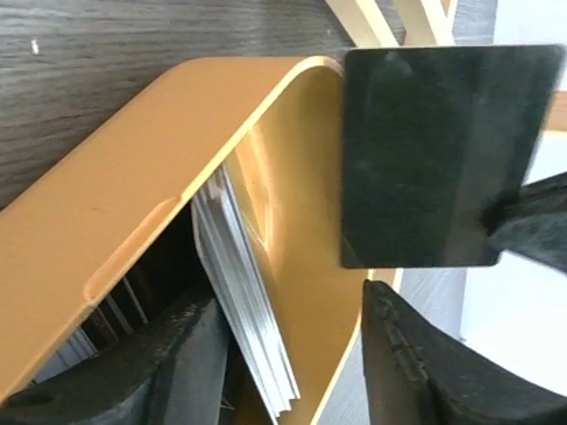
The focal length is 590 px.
**Kindly provide the distance between pixel (x=150, y=384) and pixel (x=201, y=142). Report lengths in inches.**
2.1 in

**Depth of pixel (x=147, y=219) from the viewer in inches?**
4.1 in

**Of pixel (x=305, y=190) and pixel (x=214, y=422), which lies nearer to the camera?**
Pixel (x=214, y=422)

**How far from the camera would you say pixel (x=363, y=29) is in inches?**
9.9 in

